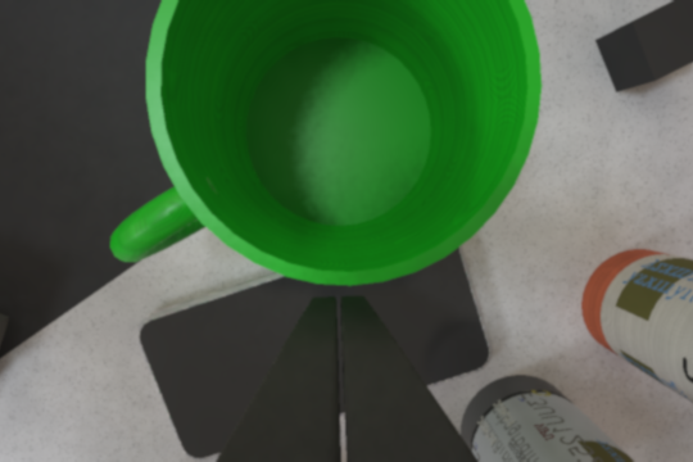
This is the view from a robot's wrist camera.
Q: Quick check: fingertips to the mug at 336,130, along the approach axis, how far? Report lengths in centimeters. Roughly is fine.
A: 7 centimeters
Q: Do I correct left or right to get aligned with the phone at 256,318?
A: left
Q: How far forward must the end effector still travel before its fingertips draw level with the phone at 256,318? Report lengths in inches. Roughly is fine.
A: 2 inches
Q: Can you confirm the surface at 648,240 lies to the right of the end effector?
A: yep
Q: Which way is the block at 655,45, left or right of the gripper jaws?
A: right
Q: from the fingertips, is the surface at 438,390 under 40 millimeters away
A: nope
